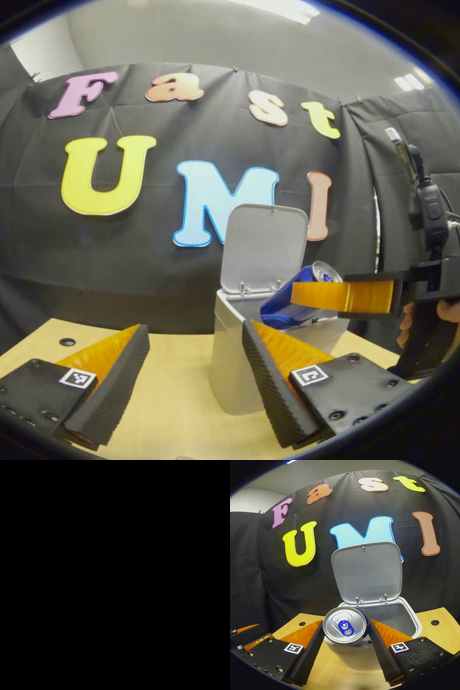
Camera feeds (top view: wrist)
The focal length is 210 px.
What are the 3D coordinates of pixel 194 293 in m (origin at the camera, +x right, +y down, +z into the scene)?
(-0.123, 0.265, 0.701)

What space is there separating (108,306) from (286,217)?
0.706 metres

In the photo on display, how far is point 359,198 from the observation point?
980 millimetres

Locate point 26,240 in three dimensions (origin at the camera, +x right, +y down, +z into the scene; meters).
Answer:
(-0.833, 0.045, 0.530)

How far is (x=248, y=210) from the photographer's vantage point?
0.450m

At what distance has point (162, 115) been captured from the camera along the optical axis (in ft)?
2.368

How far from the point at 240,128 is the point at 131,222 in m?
0.650

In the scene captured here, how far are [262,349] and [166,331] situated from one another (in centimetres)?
72.1

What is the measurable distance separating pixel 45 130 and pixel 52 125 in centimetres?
5.1

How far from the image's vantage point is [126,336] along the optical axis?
11.1 cm

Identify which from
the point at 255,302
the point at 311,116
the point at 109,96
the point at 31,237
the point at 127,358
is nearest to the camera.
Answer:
the point at 127,358

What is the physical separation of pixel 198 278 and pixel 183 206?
11.79 inches

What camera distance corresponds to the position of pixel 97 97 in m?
0.647

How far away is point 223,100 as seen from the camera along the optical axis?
79.7 centimetres

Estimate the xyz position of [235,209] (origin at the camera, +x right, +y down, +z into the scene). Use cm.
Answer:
(1.3, -5.1, 44.0)

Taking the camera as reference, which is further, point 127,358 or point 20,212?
point 20,212

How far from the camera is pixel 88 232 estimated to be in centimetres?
61.6

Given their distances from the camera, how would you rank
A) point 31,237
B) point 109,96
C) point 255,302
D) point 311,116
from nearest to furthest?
point 255,302, point 31,237, point 109,96, point 311,116

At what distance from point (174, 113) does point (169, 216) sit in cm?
52.4

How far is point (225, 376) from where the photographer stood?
0.315 metres

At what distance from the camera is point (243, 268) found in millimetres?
464

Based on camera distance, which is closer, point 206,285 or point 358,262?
point 206,285

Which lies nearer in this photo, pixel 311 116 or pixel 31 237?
pixel 31 237
